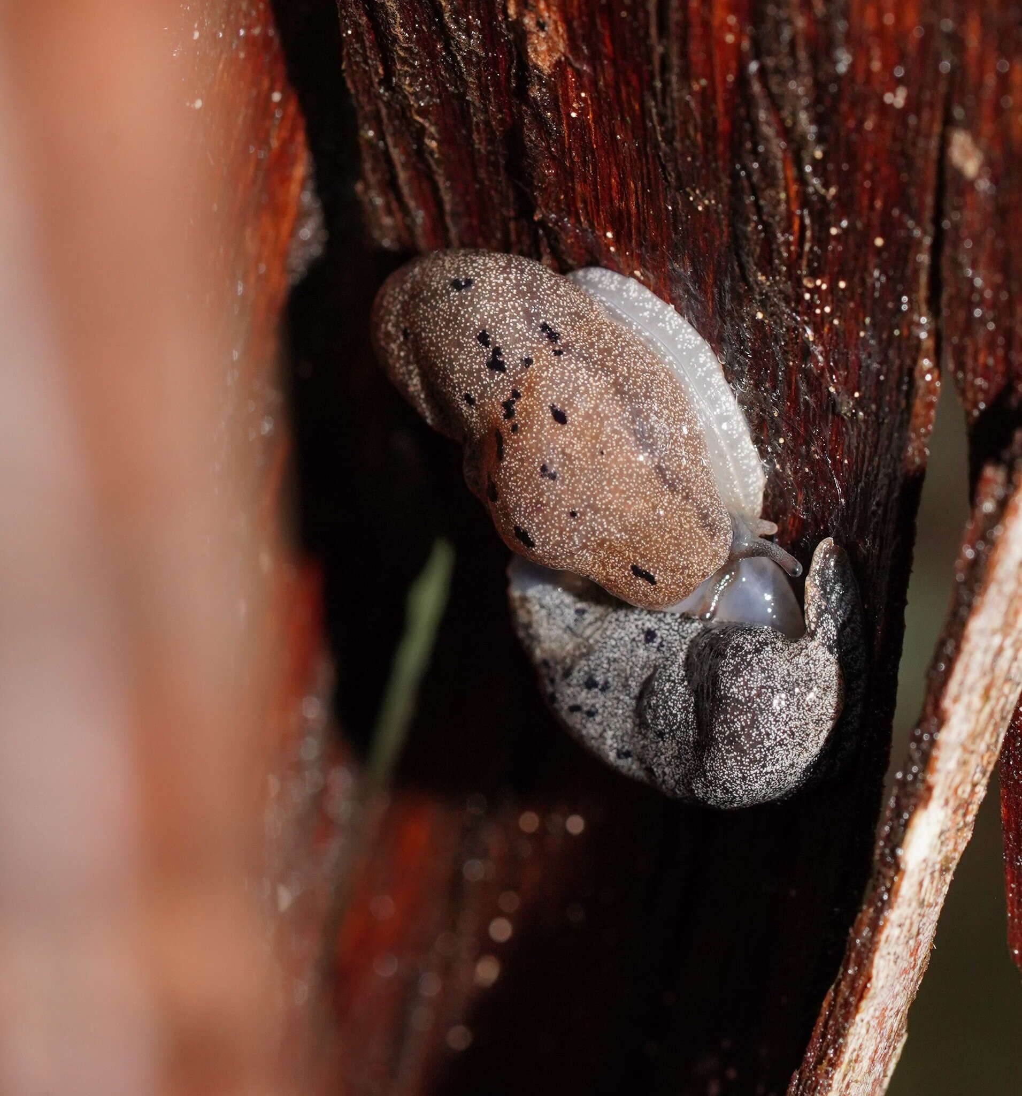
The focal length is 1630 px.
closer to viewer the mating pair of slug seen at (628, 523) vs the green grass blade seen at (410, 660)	the mating pair of slug
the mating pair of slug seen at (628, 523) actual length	3 cm
